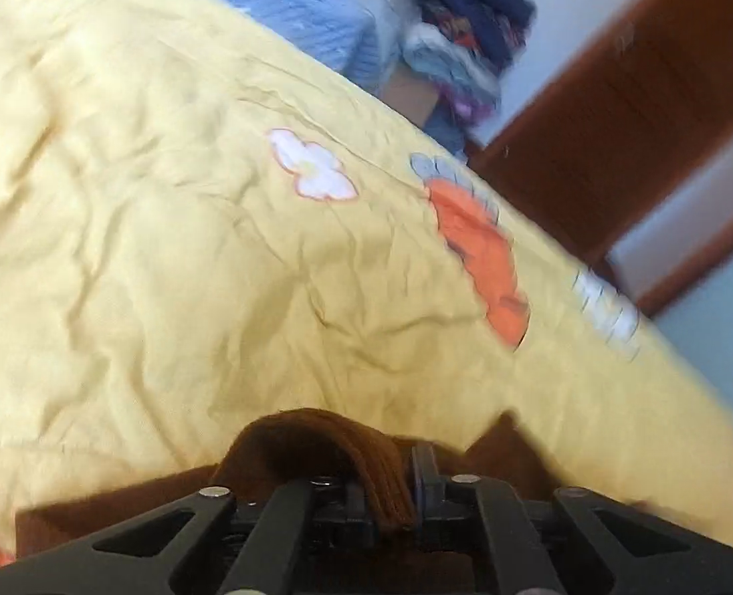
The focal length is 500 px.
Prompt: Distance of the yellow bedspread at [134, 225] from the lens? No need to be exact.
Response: About 20 centimetres.

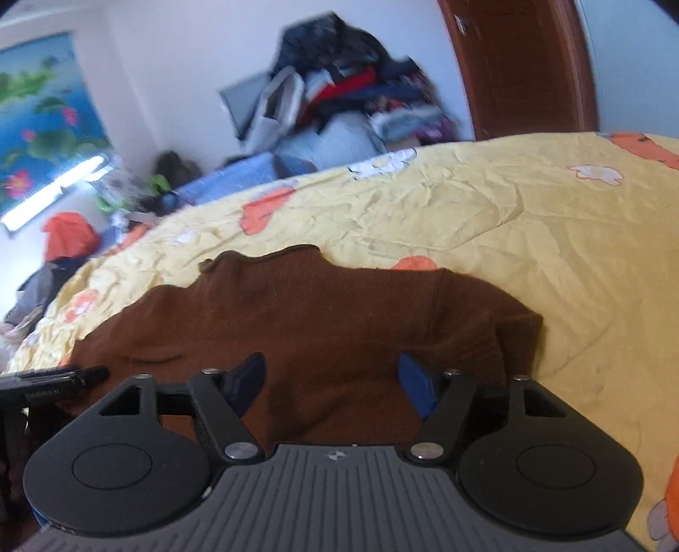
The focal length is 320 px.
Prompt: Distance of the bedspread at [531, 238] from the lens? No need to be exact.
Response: About 20 centimetres.

